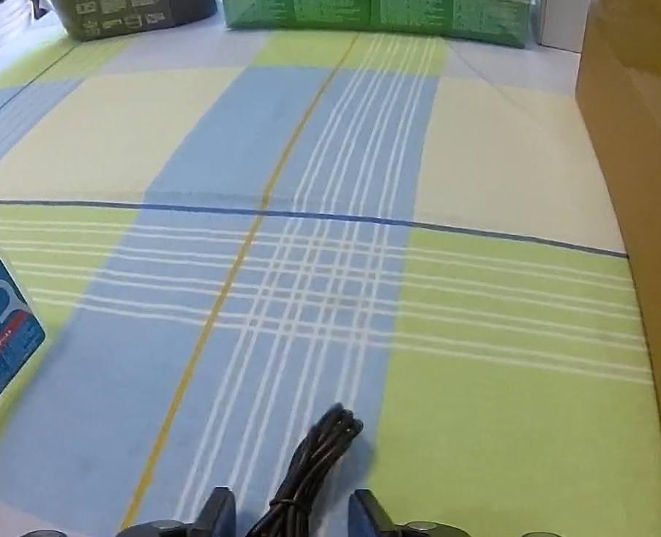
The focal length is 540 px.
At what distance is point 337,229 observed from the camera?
10.41 inches

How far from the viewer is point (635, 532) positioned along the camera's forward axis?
5.95 inches

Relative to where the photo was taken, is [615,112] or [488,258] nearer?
[488,258]

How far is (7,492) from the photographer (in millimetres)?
168

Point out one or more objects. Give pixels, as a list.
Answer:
- coiled black cable (293, 516)

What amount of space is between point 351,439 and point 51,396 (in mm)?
125

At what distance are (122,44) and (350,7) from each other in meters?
0.219

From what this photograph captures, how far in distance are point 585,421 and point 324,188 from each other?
0.564ft

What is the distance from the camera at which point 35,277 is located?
254 mm

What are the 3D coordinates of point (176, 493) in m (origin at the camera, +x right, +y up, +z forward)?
(-0.052, -0.075, 0.169)

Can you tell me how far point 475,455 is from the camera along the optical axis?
0.582ft

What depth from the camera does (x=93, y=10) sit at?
46.8 cm

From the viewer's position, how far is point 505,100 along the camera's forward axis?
0.357 metres

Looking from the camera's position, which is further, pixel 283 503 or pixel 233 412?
pixel 233 412

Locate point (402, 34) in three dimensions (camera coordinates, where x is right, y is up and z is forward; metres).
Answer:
(0.064, 0.206, 0.447)

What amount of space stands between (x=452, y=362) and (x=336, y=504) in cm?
7.3

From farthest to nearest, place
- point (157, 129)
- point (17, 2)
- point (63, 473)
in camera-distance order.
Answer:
point (17, 2) > point (157, 129) > point (63, 473)

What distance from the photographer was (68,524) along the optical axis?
160mm
